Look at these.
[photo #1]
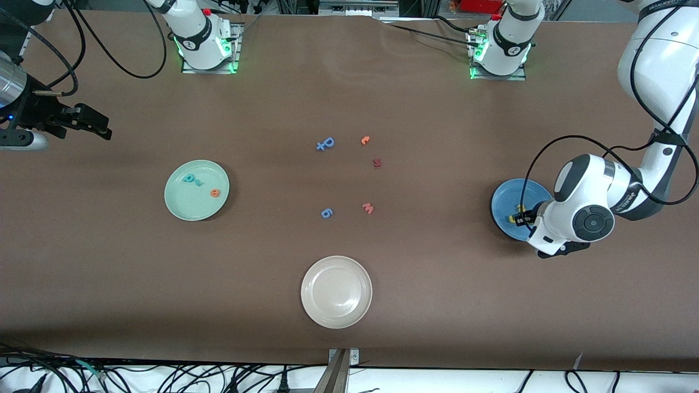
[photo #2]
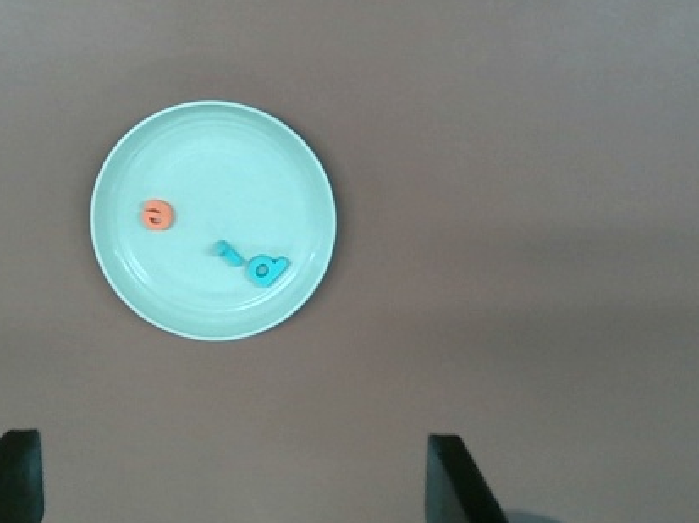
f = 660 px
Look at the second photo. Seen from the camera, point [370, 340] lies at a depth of 585 mm.
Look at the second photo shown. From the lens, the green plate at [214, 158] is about 526 mm away.
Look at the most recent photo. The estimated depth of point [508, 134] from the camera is 547 mm.
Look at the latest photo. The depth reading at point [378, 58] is 522 mm.
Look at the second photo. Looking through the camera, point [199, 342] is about 574 mm away.
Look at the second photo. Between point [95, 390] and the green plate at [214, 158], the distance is 238 mm.
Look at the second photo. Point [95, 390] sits 578 mm from the camera.
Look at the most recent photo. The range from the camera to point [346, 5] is 509 mm.
